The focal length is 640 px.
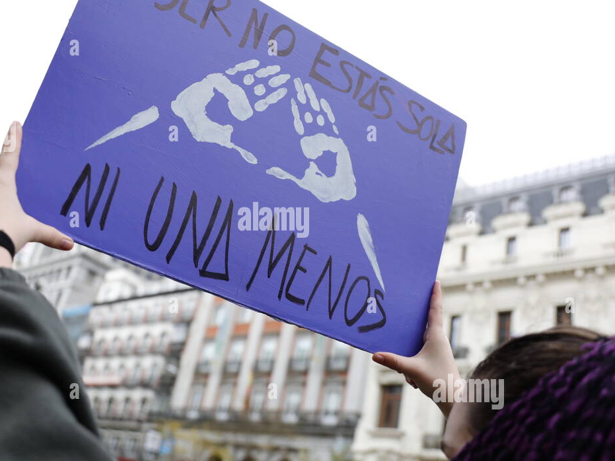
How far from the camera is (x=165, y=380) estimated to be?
33.9 metres

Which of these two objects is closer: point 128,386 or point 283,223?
point 283,223

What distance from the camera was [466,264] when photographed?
2441 cm

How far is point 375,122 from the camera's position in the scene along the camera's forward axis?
1.97m

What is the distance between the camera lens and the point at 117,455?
108 ft

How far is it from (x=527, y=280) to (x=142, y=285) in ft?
101

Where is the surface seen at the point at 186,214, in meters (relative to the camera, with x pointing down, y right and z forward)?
(-0.04, -0.30, 1.58)

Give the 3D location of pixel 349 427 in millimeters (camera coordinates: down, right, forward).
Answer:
(7609, 1599, 24765)

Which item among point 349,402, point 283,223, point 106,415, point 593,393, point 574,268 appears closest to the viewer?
point 593,393

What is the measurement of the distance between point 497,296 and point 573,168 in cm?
555

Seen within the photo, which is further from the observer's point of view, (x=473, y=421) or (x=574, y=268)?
(x=574, y=268)

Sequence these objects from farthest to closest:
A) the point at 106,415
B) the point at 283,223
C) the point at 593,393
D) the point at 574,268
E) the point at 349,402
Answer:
the point at 106,415 → the point at 349,402 → the point at 574,268 → the point at 283,223 → the point at 593,393

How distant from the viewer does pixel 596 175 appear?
76.4ft

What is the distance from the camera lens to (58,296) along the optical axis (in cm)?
4707

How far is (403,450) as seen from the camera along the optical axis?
2166 centimetres

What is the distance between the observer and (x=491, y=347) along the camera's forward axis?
21380 mm

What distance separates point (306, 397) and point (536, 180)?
12.6 meters

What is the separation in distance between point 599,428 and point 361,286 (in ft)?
3.48

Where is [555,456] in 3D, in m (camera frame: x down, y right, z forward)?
(0.26, 0.28, 0.75)

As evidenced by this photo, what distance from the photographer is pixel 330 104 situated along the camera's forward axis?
190cm

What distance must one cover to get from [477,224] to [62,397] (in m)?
25.4

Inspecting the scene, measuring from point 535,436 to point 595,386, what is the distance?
93 mm

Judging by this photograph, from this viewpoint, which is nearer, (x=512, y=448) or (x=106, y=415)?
(x=512, y=448)
